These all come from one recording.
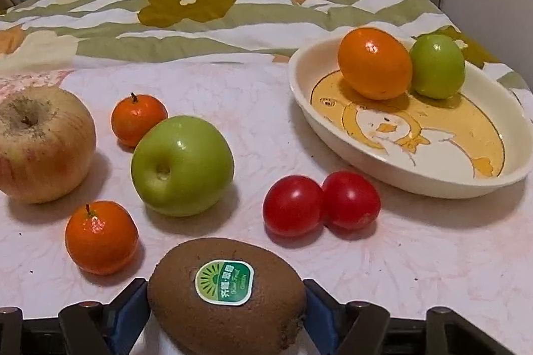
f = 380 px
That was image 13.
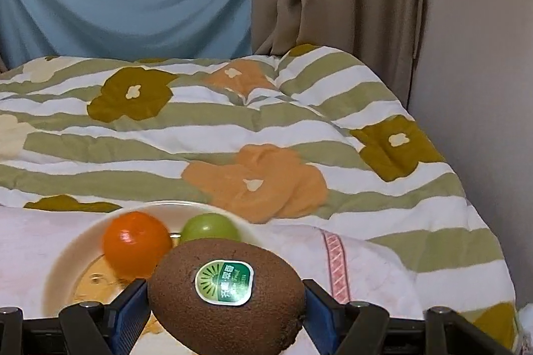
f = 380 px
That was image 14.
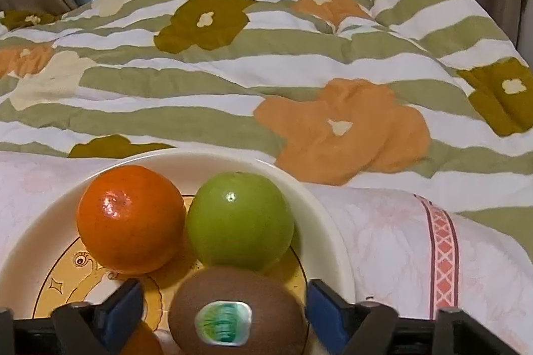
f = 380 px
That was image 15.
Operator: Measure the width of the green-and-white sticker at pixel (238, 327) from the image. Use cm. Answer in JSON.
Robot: {"value_cm": 2.0}
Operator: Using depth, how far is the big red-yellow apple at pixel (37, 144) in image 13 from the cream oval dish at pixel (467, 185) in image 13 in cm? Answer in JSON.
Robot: {"value_cm": 23.1}
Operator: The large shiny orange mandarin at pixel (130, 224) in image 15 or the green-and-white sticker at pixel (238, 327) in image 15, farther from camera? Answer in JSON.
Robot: {"value": "large shiny orange mandarin"}
